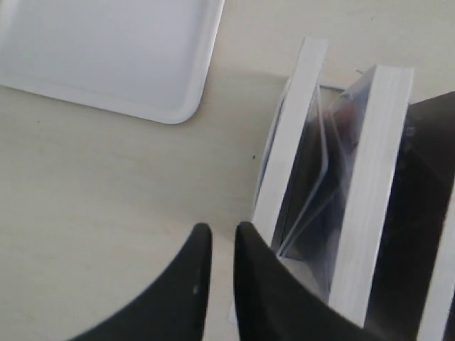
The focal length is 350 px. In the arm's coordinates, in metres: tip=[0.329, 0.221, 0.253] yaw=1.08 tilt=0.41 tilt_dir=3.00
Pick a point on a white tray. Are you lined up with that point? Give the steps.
White tray: at (133, 58)
Spot straight below the gripper: (256, 193)
Error right in the picture ≈ -0.142 m
Error up in the picture ≈ 0.150 m
Picture right, in the arm's axes = (cos(yaw), sin(yaw)) = (cos(1.08), sin(1.08)) = (0.471, 0.882)
Picture up, in the arm's axes = (-sin(yaw), cos(yaw)) = (-0.882, 0.471)
Move = error right × picture right + error up × picture up = -0.142 × (0.471, 0.882) + 0.150 × (-0.882, 0.471) = (-0.199, -0.055) m
New position = tip + move = (0.329, 0.221) + (-0.199, -0.055) = (0.130, 0.166) m
Length of the move = √((-0.199)² + (-0.055)²) = 0.206 m
Lined up (within 0.02 m)? 0.206 ≥ 0.02, so no
